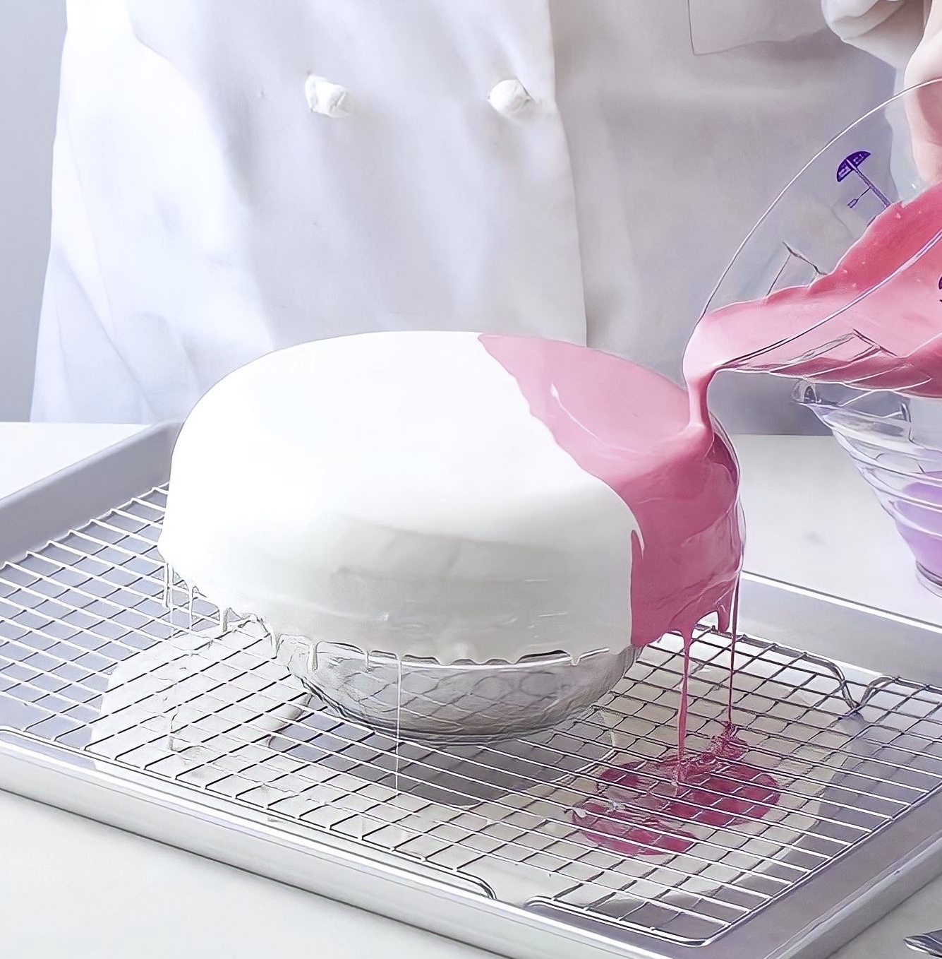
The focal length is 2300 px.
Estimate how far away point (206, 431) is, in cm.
86.4
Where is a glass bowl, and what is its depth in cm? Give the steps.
Location: (454, 691)
Endpoints: (292, 673), (609, 691)
Size in the image = √((609 − 292)² + (691 − 673)²) = 318 px
Physical size ≈ 11.7 cm
Distance = focal length × physical size / size in the image = 2300 × 11.7 / 318 = 84.6 cm
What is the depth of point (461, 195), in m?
1.159
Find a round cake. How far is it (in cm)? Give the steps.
Location: (451, 500)
Endpoints: (173, 481), (739, 519)
Size in the image = √((739 − 173)² + (519 − 481)²) = 567 px
Physical size ≈ 20.3 cm
Distance = focal length × physical size / size in the image = 2300 × 20.3 / 567 = 82.3 cm
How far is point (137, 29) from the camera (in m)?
1.152
